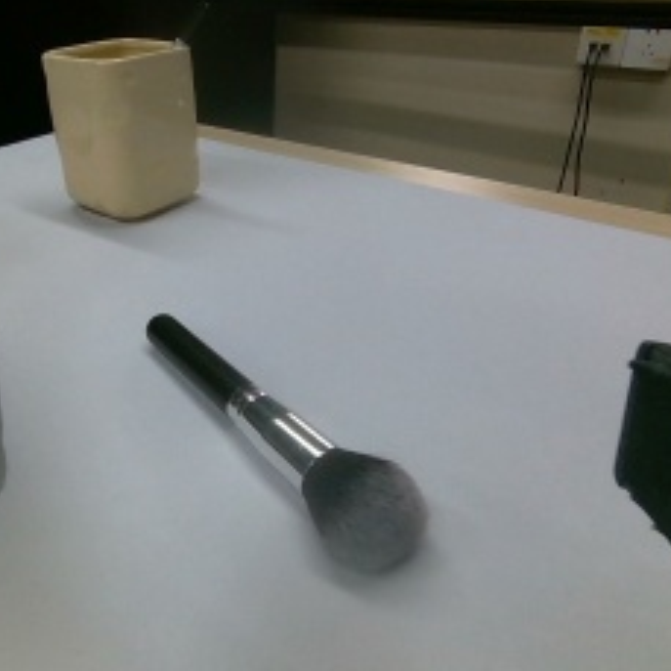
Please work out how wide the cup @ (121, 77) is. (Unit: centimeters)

9.8

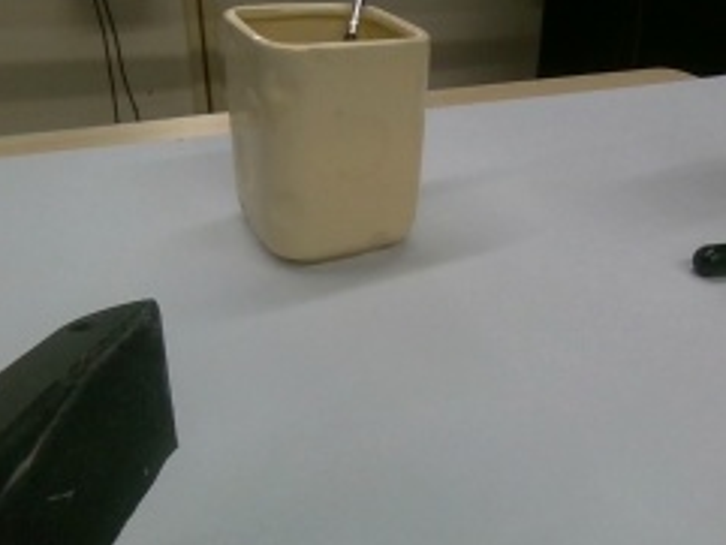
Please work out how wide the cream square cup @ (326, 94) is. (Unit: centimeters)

9.3

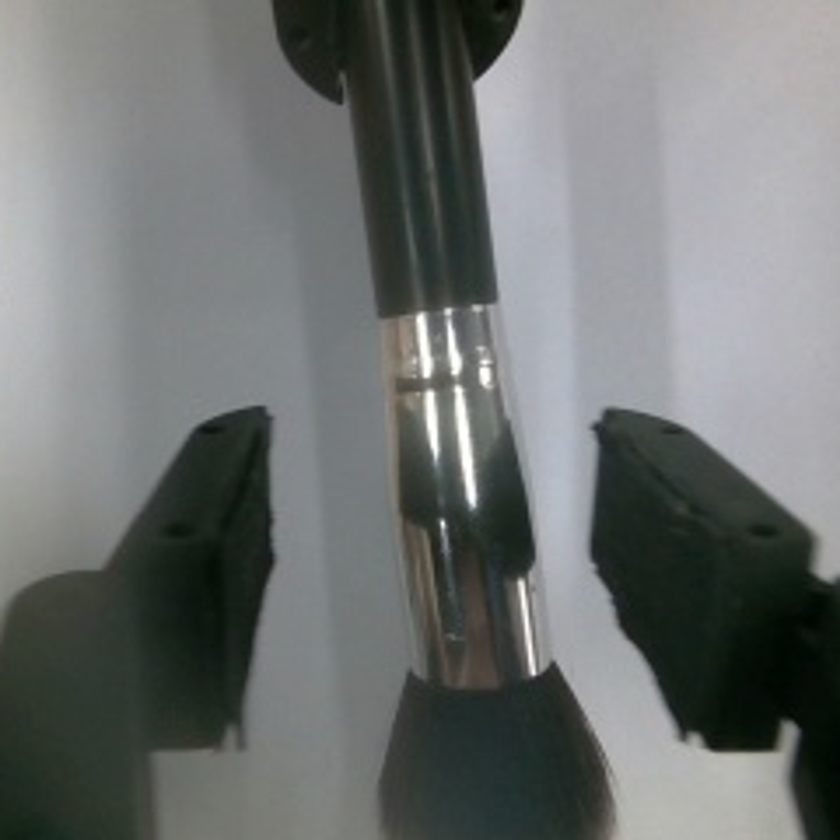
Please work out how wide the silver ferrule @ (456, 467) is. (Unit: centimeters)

1.5

